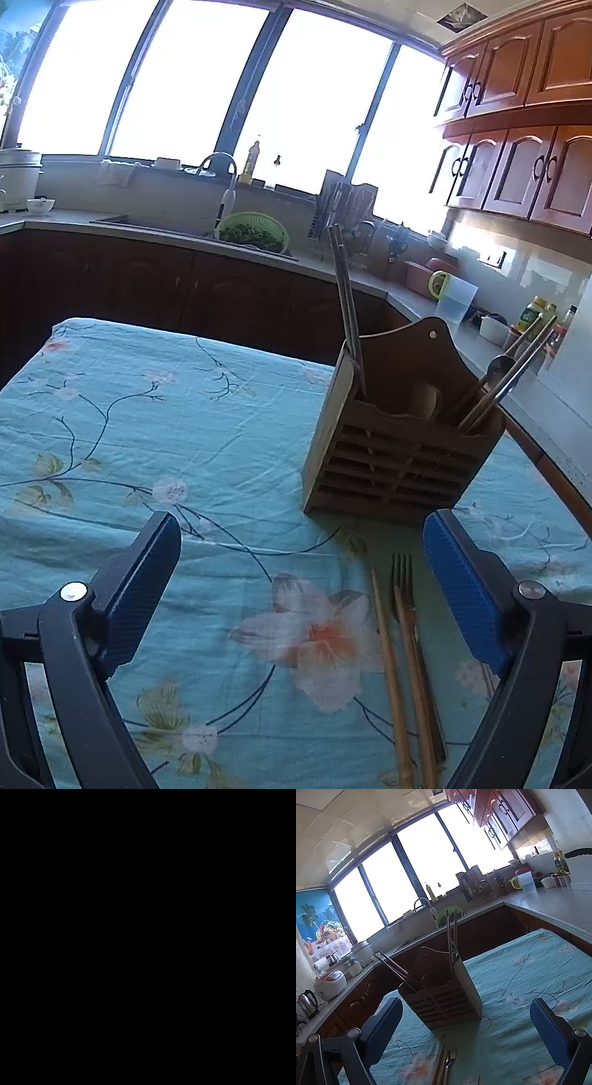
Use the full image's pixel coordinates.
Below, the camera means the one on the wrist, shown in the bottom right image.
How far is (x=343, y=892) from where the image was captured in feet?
7.309

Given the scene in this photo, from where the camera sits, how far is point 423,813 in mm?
1758

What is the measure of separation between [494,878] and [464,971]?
4.917 ft

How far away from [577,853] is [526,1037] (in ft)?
1.740

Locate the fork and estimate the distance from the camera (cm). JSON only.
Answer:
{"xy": [449, 1054], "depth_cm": 26.1}

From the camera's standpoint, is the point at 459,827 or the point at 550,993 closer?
the point at 550,993

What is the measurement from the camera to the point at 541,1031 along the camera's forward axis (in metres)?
0.073

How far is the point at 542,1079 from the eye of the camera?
12.7 cm

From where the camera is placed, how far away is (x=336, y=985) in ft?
3.783

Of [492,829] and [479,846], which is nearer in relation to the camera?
[492,829]

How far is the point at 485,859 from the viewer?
1849mm

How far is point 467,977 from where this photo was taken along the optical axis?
13.59 inches

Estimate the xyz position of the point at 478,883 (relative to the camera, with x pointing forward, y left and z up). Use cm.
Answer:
(160.7, -34.5, 56.0)

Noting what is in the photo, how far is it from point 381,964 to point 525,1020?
156.4cm

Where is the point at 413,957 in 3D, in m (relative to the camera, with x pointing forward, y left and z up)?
(1.520, 0.288, -0.182)

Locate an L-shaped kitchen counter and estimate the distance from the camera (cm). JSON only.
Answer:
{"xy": [581, 908], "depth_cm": 42.2}

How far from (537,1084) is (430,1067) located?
20.8 cm

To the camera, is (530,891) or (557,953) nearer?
(557,953)

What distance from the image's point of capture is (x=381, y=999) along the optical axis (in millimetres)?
1475
